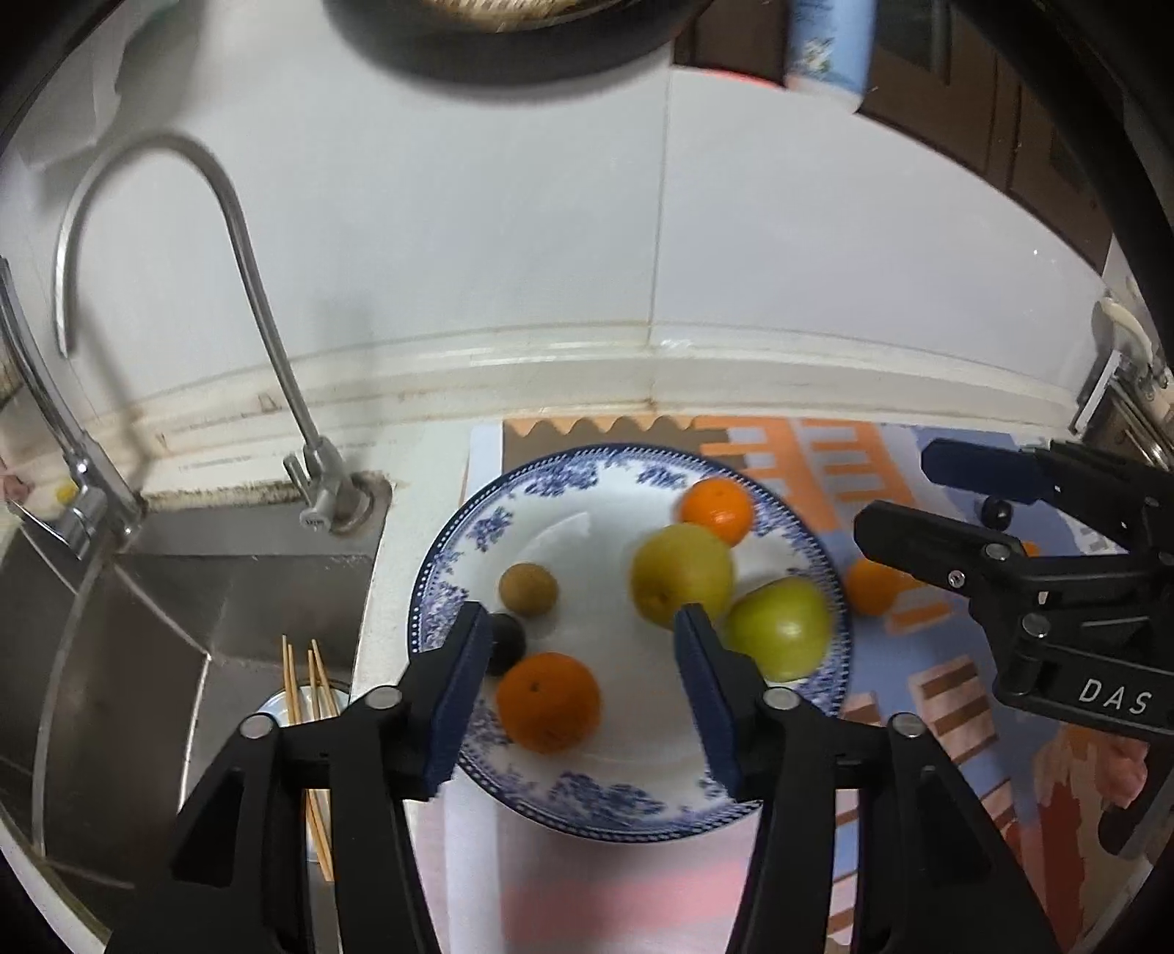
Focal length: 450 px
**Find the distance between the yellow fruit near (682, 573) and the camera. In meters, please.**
about 0.182 meters

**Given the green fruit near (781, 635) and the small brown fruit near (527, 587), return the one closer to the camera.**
the green fruit

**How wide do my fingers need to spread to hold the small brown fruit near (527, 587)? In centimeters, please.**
about 2.8 centimeters

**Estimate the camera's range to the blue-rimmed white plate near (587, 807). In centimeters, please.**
about 14.5 centimeters

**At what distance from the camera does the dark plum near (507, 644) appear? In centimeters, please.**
about 18.4 centimeters

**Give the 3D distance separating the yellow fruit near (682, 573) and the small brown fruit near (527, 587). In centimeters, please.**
about 7.0 centimeters

